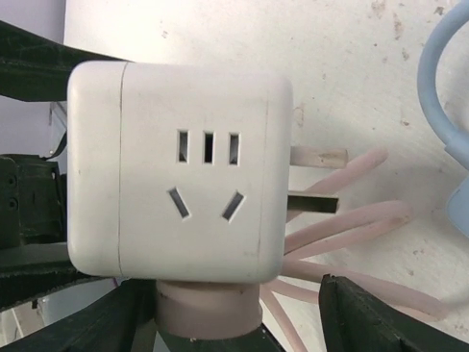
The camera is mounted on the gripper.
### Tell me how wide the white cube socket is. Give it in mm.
Just about 55 mm.

